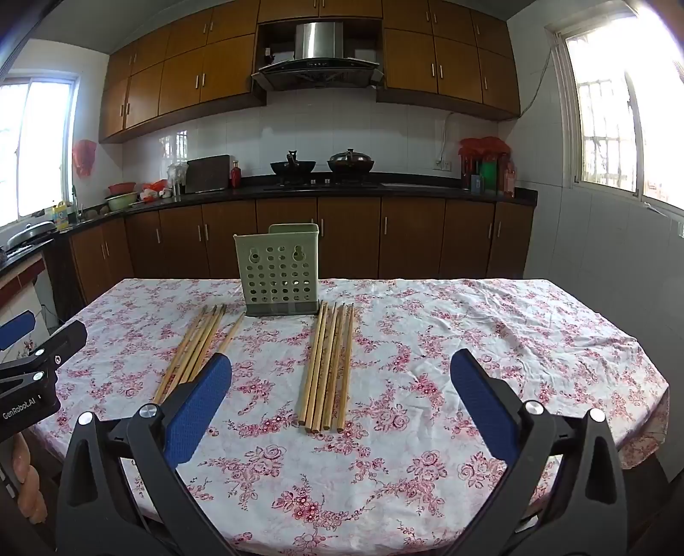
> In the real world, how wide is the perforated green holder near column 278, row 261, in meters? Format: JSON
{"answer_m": 0.127}
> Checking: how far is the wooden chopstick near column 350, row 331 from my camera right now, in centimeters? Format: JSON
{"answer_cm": 39.5}
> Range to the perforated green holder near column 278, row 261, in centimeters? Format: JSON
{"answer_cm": 40.6}
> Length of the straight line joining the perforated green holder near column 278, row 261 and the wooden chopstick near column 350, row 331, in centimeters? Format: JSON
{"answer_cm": 15.4}
